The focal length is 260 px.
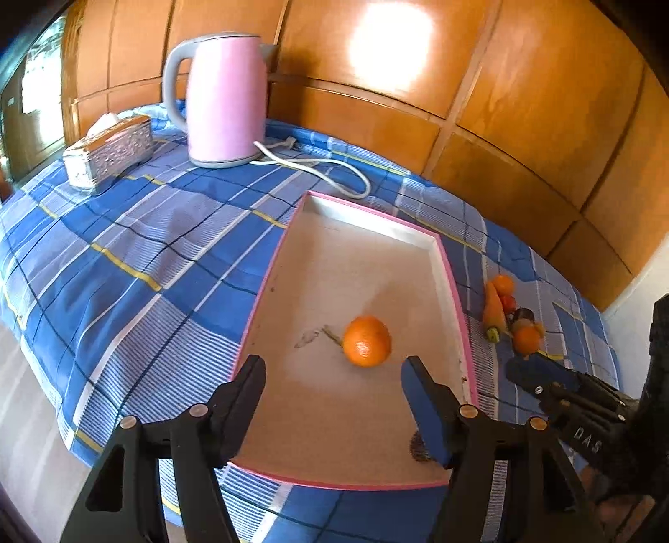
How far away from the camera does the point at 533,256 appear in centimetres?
43.5

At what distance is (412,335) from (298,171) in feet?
1.06

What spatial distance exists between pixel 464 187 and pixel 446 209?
3.99 inches

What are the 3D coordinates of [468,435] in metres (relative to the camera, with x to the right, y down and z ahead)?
(0.041, 0.044, 0.061)

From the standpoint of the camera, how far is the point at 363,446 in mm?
161

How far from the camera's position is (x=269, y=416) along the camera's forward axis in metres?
0.16

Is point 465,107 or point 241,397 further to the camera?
point 465,107

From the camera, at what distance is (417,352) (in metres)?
0.23

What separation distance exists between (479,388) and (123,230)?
452mm

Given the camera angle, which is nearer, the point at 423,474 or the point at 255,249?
the point at 423,474

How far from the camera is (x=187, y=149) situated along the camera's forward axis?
1.327 feet

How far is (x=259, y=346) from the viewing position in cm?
19.2

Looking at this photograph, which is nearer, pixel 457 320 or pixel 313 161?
pixel 457 320

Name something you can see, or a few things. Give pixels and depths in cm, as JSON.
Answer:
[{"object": "tray", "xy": [268, 288], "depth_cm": 21.1}]

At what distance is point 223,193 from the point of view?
0.32 metres

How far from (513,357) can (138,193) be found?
1.902 feet

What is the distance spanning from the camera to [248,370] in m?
0.09

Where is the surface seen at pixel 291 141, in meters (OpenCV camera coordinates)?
(-0.086, -0.318, 0.476)
